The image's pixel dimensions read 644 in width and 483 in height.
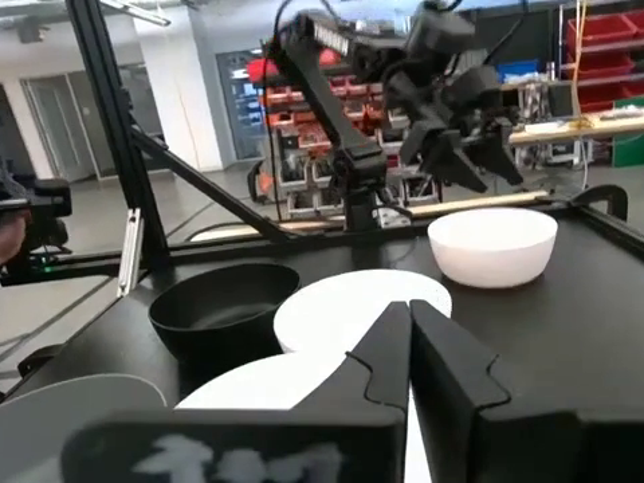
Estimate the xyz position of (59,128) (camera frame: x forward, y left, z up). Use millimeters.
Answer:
(4823, 2746, 1196)

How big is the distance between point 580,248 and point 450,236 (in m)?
0.19

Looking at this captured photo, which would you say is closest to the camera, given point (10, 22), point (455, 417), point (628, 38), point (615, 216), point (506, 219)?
point (455, 417)

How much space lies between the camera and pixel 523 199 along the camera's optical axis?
77.6 cm

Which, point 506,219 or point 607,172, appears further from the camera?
point 607,172

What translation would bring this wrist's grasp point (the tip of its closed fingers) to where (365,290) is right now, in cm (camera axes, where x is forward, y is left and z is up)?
(34.1, -2.5, -3.2)

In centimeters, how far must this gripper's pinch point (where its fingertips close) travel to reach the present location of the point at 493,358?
3.9

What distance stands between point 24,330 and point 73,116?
2.90 m

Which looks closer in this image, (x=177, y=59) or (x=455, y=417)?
(x=455, y=417)

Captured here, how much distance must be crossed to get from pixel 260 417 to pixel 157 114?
17.928 feet

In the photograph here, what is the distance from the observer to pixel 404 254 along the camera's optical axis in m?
0.65

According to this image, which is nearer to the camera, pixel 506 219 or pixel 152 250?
pixel 506 219

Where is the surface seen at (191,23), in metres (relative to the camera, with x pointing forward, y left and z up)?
(4.738, 1.375, 2.319)

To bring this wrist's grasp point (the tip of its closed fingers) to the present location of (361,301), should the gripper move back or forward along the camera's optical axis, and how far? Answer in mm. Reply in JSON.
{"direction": "forward", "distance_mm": 334}

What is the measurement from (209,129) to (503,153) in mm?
4876

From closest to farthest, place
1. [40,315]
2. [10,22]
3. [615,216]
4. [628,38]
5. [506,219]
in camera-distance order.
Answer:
[506,219] < [615,216] < [40,315] < [628,38] < [10,22]

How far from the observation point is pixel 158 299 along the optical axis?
1.598ft

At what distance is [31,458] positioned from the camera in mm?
338

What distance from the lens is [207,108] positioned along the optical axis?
497.1 centimetres

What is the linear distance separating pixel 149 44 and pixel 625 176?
496.0 centimetres

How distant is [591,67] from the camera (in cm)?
385.5

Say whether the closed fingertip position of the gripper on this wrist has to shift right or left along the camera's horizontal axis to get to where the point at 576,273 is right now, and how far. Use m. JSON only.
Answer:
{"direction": "right", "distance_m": 0.293}

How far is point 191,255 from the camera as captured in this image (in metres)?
0.78

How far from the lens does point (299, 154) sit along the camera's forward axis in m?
2.46

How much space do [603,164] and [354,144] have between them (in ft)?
13.94

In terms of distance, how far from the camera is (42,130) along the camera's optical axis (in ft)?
15.85

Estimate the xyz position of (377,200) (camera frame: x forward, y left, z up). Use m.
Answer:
(0.747, -0.098, 0.071)
